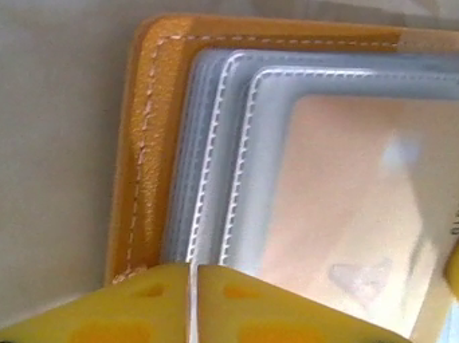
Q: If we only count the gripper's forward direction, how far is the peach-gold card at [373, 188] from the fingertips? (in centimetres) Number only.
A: 1.5
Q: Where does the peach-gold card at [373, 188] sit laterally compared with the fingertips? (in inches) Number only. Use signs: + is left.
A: -1.4
